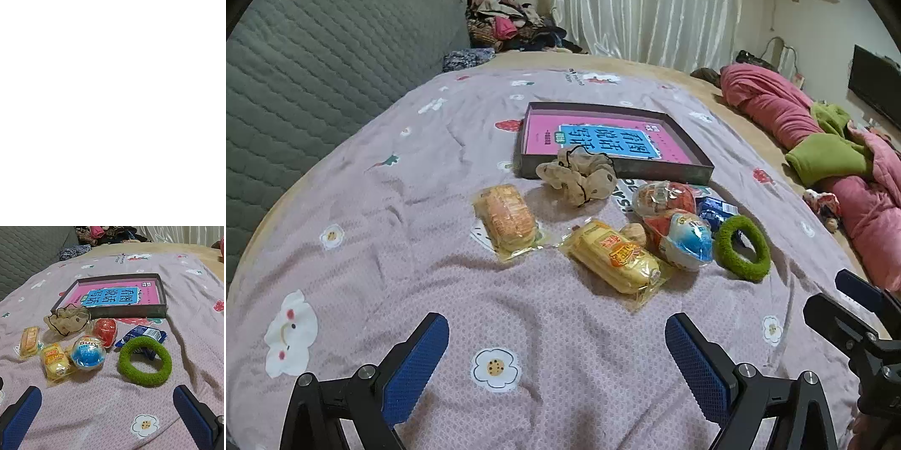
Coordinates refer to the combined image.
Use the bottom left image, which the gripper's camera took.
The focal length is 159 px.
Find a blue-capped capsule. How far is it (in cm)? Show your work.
Location: (87, 353)
Edges: (85, 370), (91, 335)
Span in pixels = sqrt((91 - 85)^2 + (370 - 335)^2) = 36 px
Physical span: about 5.4 cm
Distance from the camera = focal length * physical span / span in pixels = 159 * 5.4 / 36 = 23.9 cm
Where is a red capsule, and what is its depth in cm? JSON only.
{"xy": [105, 328], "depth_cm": 27.5}
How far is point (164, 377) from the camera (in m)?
0.206
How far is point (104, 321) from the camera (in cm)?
28.3
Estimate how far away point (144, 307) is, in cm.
35.4
